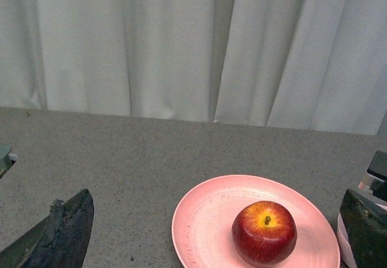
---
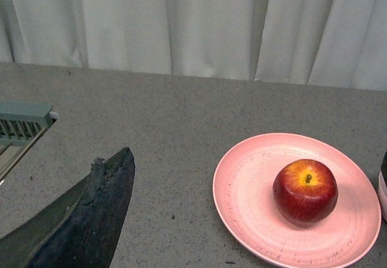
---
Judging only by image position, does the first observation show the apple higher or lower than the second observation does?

lower

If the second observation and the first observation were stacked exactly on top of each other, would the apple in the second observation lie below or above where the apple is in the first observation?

above

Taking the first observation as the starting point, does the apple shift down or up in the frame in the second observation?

up

